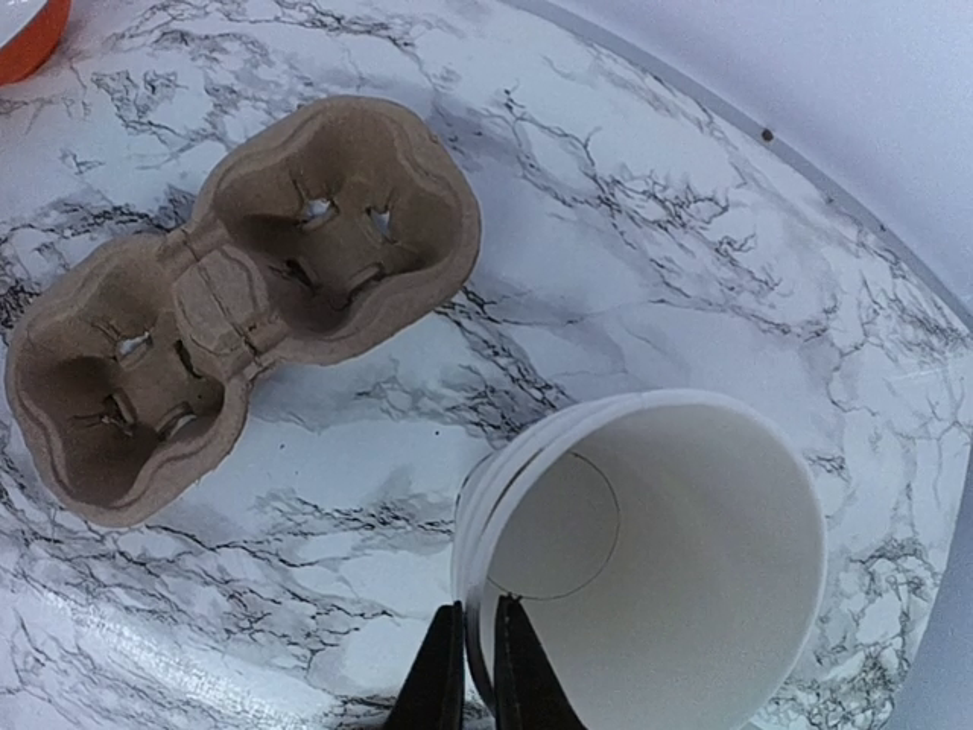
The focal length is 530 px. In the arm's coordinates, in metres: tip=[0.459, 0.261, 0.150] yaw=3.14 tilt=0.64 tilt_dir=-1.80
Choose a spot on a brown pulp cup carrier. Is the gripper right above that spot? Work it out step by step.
Brown pulp cup carrier: at (332, 228)
Going straight down, the gripper lands at: (426, 528)
Gap right in the picture ~ -0.046 m
Gap up in the picture ~ 0.137 m
Picture right, in the arm's axes = (cos(yaw), sin(yaw)) = (cos(3.14), sin(3.14)) = (-1.000, 0.002)
Picture up, in the arm's axes = (-sin(yaw), cos(yaw)) = (-0.002, -1.000)
Move = gap right * picture right + gap up * picture up = -0.046 * (-1.000, 0.002) + 0.137 * (-0.002, -1.000) = (0.046, -0.137) m
Target = tip + move = (0.459, 0.261) + (0.046, -0.137) = (0.505, 0.124) m
Length of the move = sqrt(0.046**2 + (-0.137)**2) = 0.145 m
Lined up (within 0.02 m)? 0.145 >= 0.02, so no
